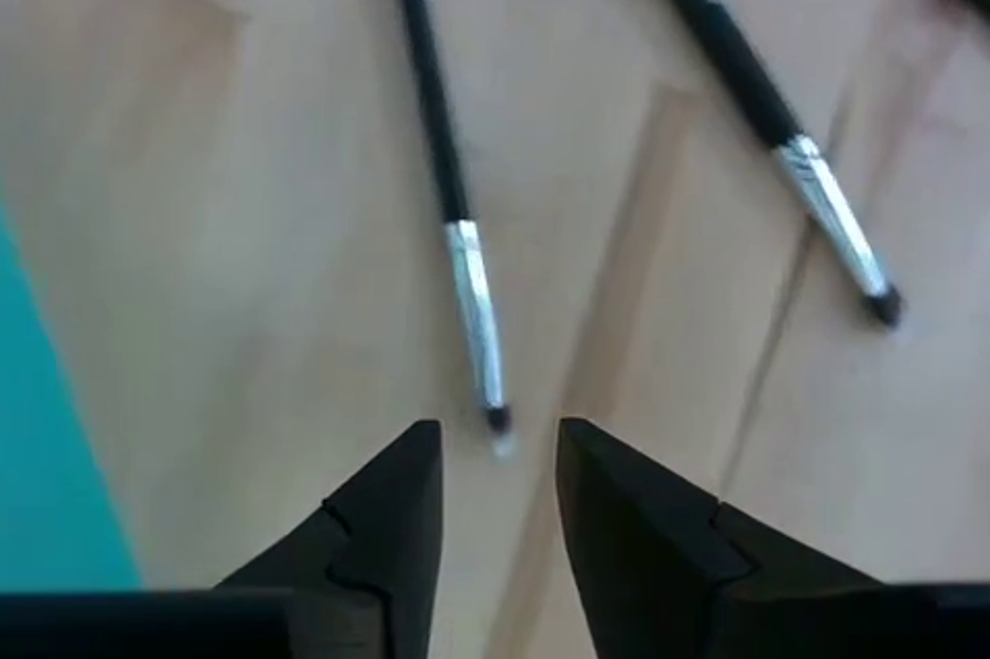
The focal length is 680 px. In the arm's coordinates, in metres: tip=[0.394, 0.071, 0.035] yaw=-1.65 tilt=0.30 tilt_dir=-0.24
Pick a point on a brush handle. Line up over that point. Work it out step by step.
Brush handle: at (709, 21)
Where the gripper would land: (488, 410)
Offset right in the picture ~ 0.047 m
Offset up in the picture ~ 0.084 m
Picture right, in the arm's axes = (cos(yaw), sin(yaw)) = (cos(-1.65), sin(-1.65)) = (-0.079, -0.997)
Picture up, in the arm's axes = (-sin(yaw), cos(yaw)) = (0.997, -0.079)
Move = offset right * picture right + offset up * picture up = 0.047 * (-0.079, -0.997) + 0.084 * (0.997, -0.079) = (0.080, -0.053) m
Target = tip + move = (0.394, 0.071) + (0.080, -0.053) = (0.474, 0.018) m
Distance to move = sqrt(0.080**2 + (-0.053)**2) = 0.096 m
Already lined up (within 0.02 m)? 0.096 >= 0.02, so no
